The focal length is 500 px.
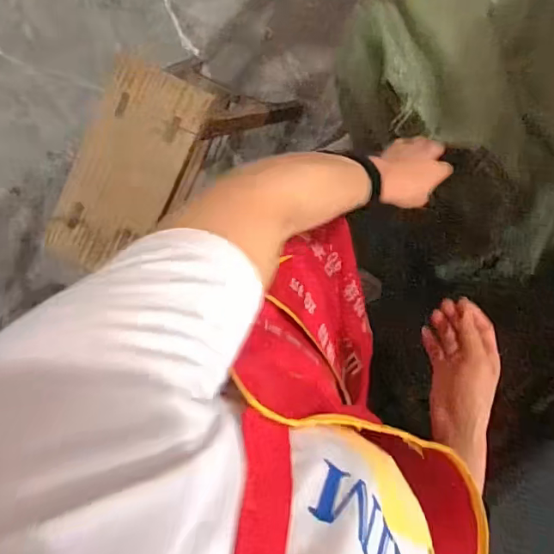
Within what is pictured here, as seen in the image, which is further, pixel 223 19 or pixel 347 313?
pixel 223 19

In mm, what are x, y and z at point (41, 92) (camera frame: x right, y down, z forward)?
(-600, -488, 1331)

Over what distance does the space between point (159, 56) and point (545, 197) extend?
3.190 ft

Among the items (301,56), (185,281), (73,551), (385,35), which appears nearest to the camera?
(73,551)

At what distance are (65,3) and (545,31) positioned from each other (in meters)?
1.095

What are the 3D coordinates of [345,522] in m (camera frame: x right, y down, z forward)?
(0.031, 0.100, 0.225)

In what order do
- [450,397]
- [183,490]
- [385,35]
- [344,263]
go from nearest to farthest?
[183,490], [450,397], [385,35], [344,263]

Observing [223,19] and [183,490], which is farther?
[223,19]

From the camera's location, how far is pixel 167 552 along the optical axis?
0.150 m

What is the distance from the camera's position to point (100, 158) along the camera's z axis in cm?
82.4

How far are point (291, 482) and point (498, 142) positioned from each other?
69.1cm

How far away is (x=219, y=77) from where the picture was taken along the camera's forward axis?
1.232 metres

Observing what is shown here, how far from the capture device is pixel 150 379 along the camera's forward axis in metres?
0.173

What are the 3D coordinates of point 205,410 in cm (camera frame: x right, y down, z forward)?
(-2.3, 4.5, 19.1)

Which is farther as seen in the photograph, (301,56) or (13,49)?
(13,49)

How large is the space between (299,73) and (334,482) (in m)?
1.073

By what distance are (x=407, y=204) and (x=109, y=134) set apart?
51.8cm

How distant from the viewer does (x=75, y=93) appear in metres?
1.299

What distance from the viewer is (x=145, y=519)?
0.144m

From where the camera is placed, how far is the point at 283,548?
0.197 m

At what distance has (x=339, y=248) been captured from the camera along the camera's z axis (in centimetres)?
77.2

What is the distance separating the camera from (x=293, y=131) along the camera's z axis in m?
1.249

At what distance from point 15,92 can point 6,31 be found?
6.05 inches
